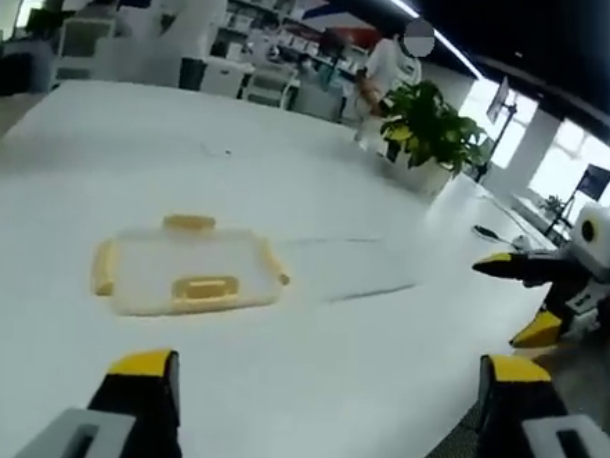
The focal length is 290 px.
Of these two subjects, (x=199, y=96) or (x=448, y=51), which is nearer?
(x=199, y=96)

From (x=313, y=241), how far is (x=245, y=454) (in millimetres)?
303

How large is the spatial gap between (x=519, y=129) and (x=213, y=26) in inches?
220.45

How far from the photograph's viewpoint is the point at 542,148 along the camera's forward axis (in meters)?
3.999

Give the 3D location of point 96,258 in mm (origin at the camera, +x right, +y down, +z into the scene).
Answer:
(-214, 31, 242)

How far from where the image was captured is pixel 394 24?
14.726ft

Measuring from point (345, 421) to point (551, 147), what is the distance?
602.6 centimetres

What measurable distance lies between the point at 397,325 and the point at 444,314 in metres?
0.103

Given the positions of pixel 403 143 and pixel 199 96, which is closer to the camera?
pixel 403 143

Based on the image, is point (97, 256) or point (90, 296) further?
point (97, 256)

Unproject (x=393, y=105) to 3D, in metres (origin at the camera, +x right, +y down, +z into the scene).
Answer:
(0.269, -0.382, 0.821)

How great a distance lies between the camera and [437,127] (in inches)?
29.07

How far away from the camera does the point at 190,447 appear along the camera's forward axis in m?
0.146

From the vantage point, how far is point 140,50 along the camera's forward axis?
98.9 cm

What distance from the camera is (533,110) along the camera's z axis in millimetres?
4101

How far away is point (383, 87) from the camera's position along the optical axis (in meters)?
1.579

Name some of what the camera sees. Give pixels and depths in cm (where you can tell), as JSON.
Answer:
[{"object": "white table", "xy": [350, 356], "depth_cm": 26.7}, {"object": "clear plastic food container", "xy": [187, 271]}, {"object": "potted plant", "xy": [426, 134], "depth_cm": 75.4}]

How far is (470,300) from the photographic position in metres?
0.427
